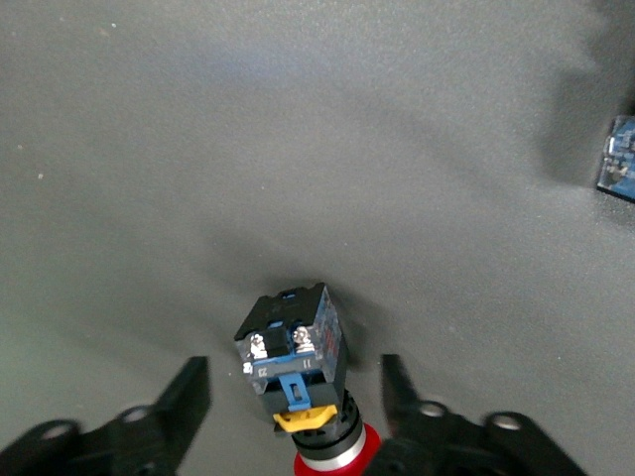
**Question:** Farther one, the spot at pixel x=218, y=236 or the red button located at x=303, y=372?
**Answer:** the spot at pixel x=218, y=236

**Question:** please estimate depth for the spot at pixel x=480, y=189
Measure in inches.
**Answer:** 5 inches

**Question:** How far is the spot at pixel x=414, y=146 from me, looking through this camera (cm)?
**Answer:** 14 centimetres

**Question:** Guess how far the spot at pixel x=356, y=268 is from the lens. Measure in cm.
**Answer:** 16 centimetres

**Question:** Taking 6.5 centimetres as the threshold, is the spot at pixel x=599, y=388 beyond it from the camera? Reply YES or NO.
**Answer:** YES

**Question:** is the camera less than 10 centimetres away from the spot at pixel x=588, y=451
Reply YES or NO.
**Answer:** NO

